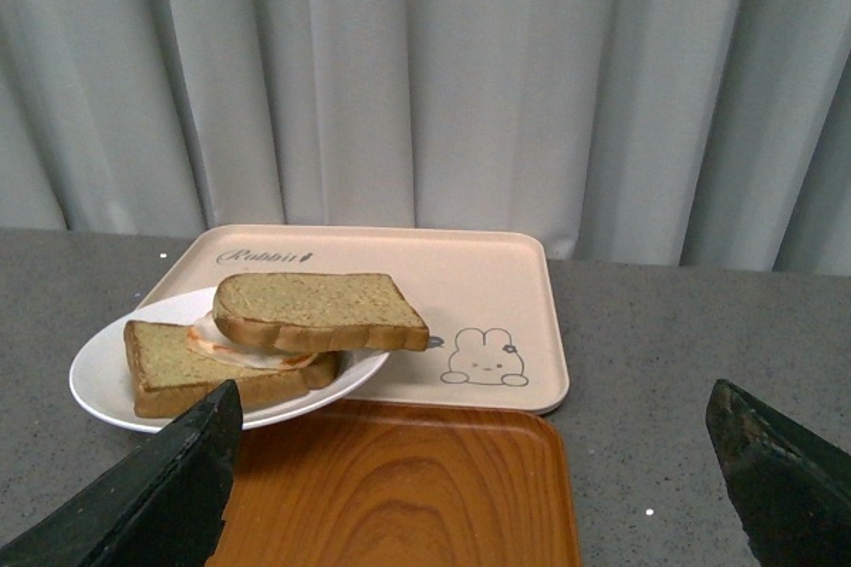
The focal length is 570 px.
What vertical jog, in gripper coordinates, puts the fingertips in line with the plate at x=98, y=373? down: 193mm
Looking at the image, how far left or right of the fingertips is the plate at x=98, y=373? left: 233mm
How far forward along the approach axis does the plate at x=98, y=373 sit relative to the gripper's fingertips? 228mm
